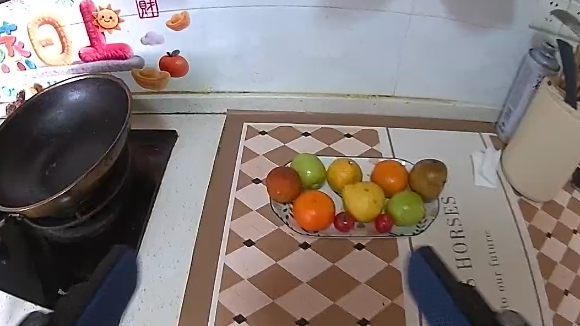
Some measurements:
Q1. check: width of the yellow pear at <362, 200> < 10 centimetres?
[A] No
[B] Yes
A1. [B]

Q2. Pick the farther one: the black wok at <57, 145> or the yellow pear at <362, 200>.
[A] the yellow pear
[B] the black wok
A2. [B]

Q3. i need the depth for the brown pear at <427, 178>
[A] 47.4 centimetres
[B] 28.8 centimetres
[C] 17.5 centimetres
A3. [A]

Q4. I'd like the distance from the camera to the cream utensil holder at <551, 143>.
[A] 29.4 centimetres
[B] 43.8 centimetres
A4. [B]

